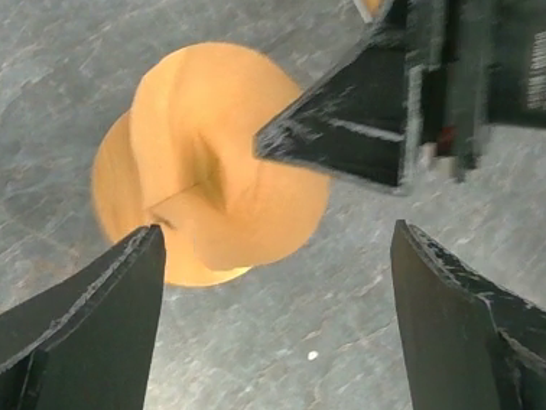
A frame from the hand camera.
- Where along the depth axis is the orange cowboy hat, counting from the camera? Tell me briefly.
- Approximately 33.1 centimeters.
